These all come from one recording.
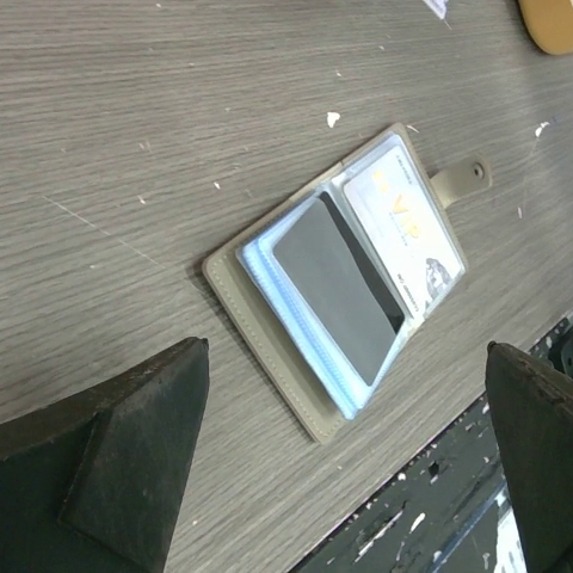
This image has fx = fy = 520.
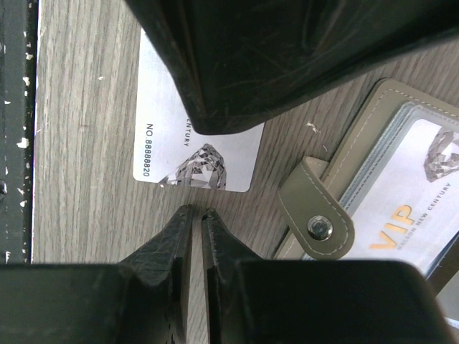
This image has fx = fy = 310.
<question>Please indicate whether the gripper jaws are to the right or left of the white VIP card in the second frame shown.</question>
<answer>left</answer>
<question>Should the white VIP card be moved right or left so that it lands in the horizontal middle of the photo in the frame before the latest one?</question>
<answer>left</answer>
